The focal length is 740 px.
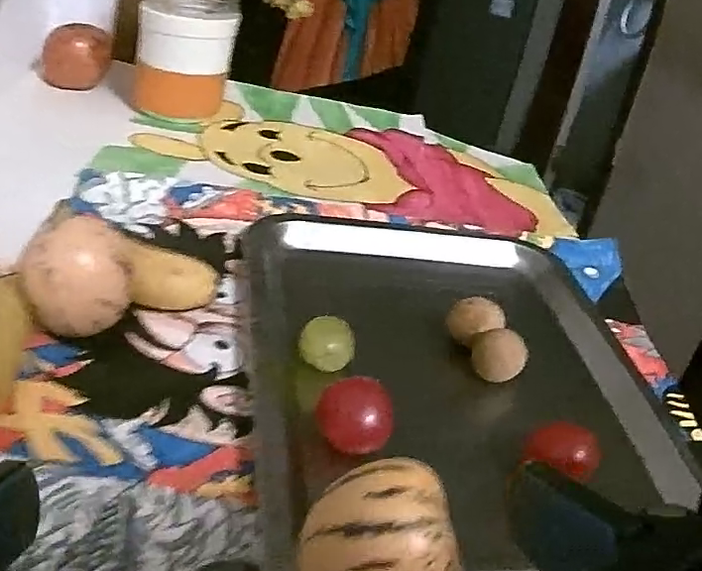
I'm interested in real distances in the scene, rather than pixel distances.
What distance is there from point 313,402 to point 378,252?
0.160 metres

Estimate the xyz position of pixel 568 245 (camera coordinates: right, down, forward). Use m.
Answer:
(0.155, -0.028, 0.507)

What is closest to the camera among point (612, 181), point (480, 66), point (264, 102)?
point (264, 102)

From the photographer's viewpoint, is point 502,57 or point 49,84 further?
point 502,57

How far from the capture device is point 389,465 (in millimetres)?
221

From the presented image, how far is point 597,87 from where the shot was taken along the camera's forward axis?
8.104 ft

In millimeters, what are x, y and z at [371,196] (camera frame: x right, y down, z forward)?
(16, -67, 553)

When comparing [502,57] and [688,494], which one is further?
[502,57]

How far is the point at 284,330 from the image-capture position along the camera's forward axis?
0.360 m

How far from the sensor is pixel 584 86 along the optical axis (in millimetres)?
2460

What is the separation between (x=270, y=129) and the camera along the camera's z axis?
62.9cm

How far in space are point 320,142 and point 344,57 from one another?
0.652m

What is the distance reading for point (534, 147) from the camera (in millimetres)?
2597

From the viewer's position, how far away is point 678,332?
132.9 centimetres

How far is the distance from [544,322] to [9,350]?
0.297 metres

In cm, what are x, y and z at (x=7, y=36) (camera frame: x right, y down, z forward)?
(-29.2, -21.8, 55.8)

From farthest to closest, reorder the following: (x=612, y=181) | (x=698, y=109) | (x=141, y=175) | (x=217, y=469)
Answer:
(x=612, y=181), (x=698, y=109), (x=141, y=175), (x=217, y=469)

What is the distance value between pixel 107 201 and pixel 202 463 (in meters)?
0.231

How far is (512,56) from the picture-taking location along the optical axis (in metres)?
2.063

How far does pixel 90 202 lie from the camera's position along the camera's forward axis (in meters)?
0.437

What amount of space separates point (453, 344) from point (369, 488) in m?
0.183

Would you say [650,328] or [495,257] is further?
[650,328]

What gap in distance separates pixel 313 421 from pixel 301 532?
0.280ft
